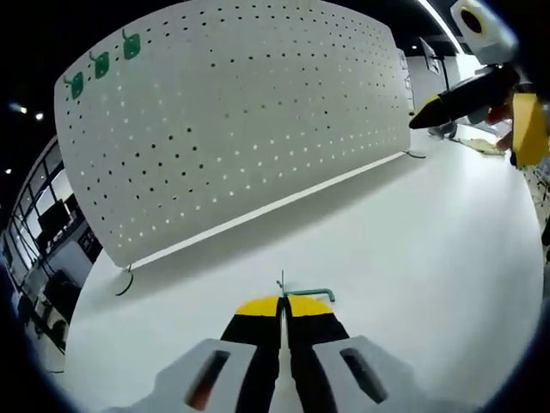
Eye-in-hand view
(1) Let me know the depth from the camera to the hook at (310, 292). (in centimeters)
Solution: The camera is 14.5 centimeters from the hook at (310, 292).
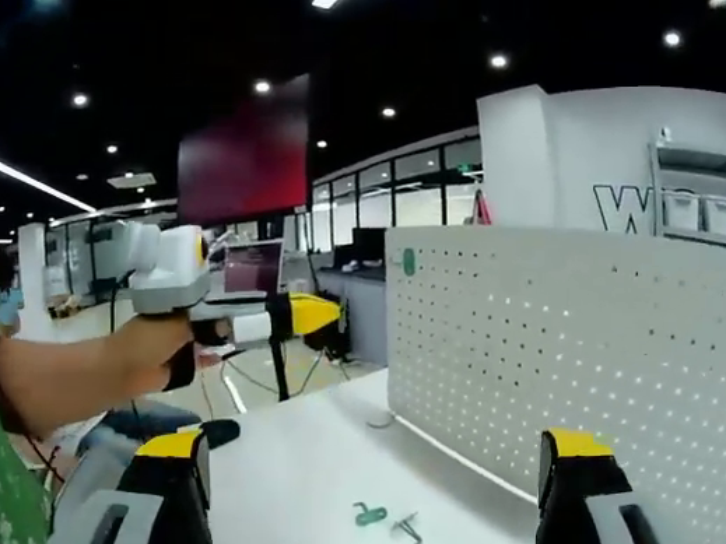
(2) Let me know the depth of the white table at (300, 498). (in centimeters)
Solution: The camera is 33.0 centimeters from the white table at (300, 498).
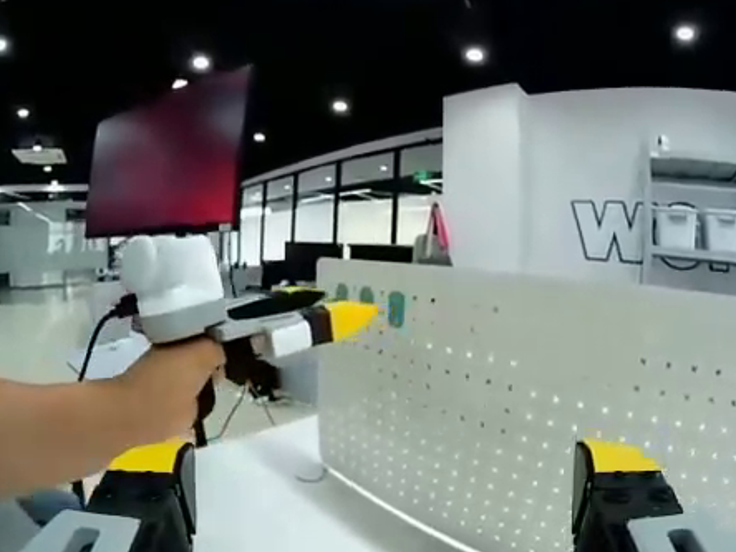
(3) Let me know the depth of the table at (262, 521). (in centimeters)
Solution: The camera is 40.1 centimeters from the table at (262, 521).
